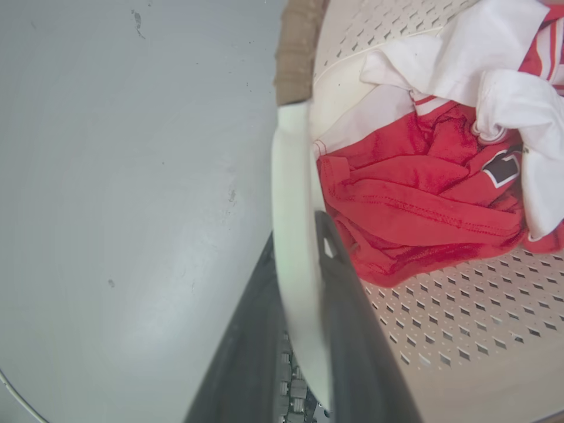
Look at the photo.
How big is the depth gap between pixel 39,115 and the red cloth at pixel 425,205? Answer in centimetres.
26.5
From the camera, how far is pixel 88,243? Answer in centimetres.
52.8
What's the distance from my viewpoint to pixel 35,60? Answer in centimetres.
47.4
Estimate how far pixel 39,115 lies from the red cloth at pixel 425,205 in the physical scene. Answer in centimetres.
60.0
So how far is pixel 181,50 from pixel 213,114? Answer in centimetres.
10.8
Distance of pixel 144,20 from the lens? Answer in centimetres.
45.0
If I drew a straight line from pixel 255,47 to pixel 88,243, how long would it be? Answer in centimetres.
43.6
